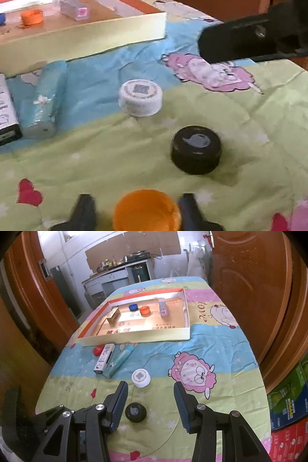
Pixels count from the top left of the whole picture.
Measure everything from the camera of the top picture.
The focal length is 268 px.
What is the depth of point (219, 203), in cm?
13.3
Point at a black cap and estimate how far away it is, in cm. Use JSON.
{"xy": [196, 149], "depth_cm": 14.4}
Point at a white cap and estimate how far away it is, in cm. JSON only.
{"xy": [141, 98], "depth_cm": 17.6}
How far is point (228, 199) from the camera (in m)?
0.14
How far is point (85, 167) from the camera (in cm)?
14.8
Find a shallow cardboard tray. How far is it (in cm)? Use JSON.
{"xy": [36, 46], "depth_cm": 21.3}
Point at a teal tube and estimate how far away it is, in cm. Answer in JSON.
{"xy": [46, 98], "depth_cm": 17.6}
